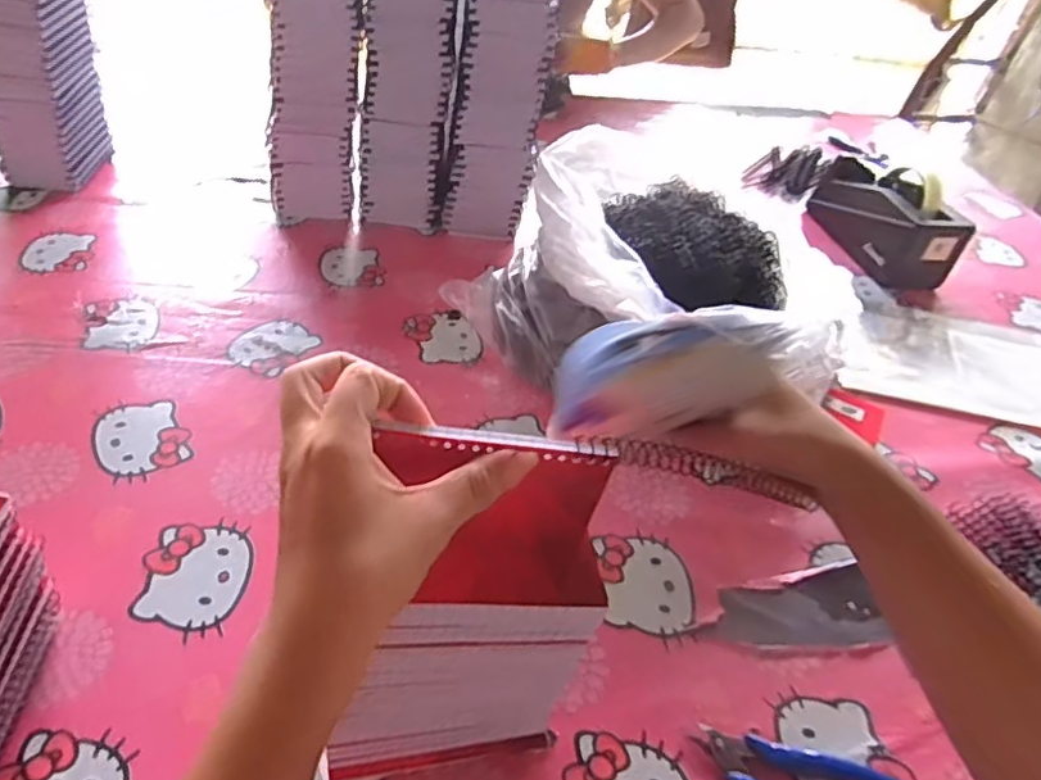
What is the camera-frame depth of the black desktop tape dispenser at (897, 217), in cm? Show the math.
Opposite edges: (818, 181), (952, 270)
Physical size across the view ≈ 20.5 cm
Apparent size = √((952 - 818)² + (270 - 181)²) = 161 px
Focal length ≈ 720 px
Distance from the camera = focal length × physical size / apparent size = 720 × 20.5 / 161 = 91.7 cm
